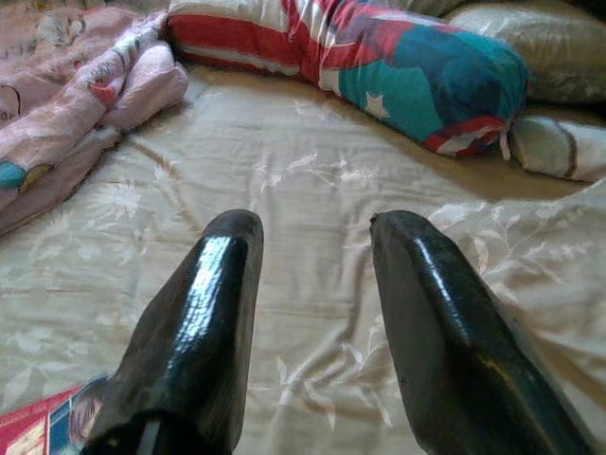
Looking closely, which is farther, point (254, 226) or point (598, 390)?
point (598, 390)

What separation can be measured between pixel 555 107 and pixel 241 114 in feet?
2.21

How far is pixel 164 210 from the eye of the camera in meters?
0.56

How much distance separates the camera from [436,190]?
24.36 inches

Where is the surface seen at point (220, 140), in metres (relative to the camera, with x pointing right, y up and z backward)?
(-0.152, 0.154, -0.691)

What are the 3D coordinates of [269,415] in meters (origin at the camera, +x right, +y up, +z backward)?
(-0.032, -0.178, -0.353)

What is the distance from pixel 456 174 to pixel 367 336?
358 mm

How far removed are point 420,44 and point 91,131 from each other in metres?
0.56

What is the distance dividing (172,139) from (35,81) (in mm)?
270

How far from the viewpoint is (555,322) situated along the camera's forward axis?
342 millimetres

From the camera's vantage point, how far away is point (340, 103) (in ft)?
2.61

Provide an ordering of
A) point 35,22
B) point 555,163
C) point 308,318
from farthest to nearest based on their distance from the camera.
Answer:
point 35,22
point 555,163
point 308,318

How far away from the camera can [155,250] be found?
498mm

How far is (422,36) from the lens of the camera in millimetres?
631

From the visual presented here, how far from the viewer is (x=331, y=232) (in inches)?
21.36

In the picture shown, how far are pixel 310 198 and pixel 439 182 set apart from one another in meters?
0.22

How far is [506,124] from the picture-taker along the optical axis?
61.6 centimetres

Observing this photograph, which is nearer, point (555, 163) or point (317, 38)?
point (555, 163)

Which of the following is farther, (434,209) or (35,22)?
(35,22)

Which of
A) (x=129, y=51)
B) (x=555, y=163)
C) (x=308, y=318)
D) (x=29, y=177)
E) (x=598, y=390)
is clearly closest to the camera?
(x=598, y=390)

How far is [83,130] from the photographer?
58.9cm

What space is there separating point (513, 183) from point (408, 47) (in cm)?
28.9

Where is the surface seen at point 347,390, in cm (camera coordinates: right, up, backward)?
(4.4, -16.4, -37.6)
